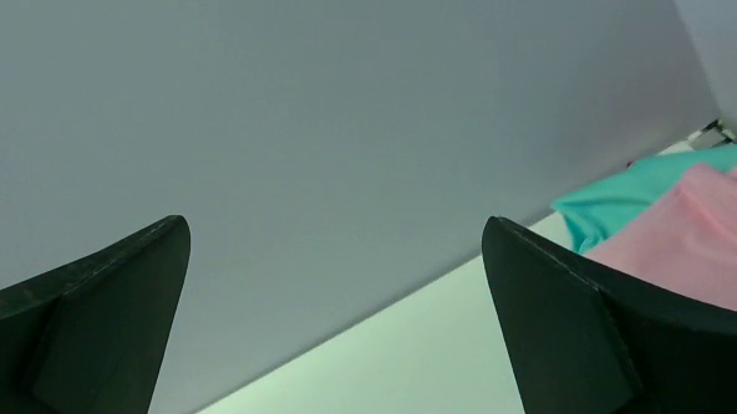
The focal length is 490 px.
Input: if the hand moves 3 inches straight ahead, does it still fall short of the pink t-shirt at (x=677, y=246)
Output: Yes.
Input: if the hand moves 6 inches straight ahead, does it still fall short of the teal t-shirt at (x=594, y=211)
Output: Yes.
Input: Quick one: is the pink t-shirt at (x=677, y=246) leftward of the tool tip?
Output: No.
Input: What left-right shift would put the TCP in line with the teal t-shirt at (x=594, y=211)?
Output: 10.4 inches right.
